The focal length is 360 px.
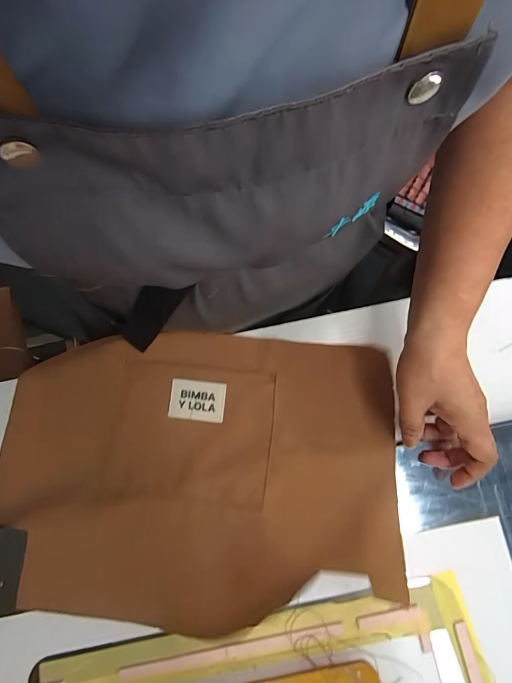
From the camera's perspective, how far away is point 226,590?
30.8cm

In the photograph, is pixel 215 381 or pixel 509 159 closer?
pixel 509 159

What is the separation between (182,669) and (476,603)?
273 millimetres

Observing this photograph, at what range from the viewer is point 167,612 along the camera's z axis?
12.47 inches

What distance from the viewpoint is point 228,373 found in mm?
391

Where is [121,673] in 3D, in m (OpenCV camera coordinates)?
(-0.122, 0.301, 0.310)

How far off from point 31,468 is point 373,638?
0.369 meters

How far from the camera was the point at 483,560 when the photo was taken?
32.6cm

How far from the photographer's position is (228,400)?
1.261 feet

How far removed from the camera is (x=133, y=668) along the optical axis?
310 mm

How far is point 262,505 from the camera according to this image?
0.334 meters

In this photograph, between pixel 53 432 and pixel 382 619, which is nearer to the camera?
pixel 382 619

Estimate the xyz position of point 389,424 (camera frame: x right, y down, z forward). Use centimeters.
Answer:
(13.3, 8.3, 35.5)

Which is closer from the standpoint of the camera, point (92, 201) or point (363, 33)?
point (363, 33)

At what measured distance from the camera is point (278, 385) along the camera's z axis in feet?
1.254

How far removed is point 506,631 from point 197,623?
275 millimetres

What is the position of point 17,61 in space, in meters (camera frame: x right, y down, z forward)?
(-0.090, -0.106, 0.139)

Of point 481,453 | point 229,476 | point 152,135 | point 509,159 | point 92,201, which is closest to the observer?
point 152,135

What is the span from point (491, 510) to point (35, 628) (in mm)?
441

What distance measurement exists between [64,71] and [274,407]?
1.007 ft

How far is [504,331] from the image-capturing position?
406 millimetres

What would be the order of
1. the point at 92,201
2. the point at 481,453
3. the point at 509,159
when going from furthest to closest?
the point at 481,453
the point at 509,159
the point at 92,201

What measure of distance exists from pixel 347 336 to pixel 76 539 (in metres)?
0.344
